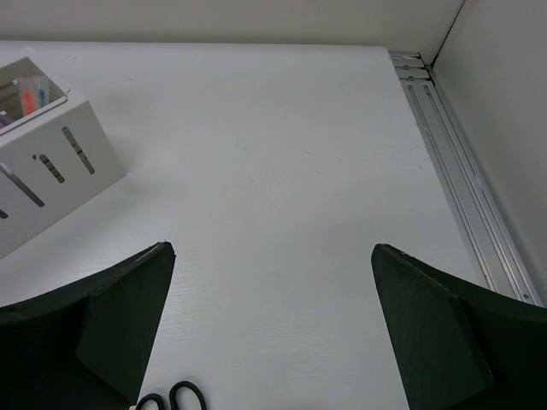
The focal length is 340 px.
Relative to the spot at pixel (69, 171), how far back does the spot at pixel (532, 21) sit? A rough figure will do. 83mm
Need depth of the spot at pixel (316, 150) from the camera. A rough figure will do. 472mm
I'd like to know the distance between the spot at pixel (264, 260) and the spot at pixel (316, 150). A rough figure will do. 179mm
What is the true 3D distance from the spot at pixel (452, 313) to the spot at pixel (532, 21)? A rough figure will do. 539mm
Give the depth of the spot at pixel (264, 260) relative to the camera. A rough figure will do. 385mm
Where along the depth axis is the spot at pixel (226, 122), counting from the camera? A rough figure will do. 485mm
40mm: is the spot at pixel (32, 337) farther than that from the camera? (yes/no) yes
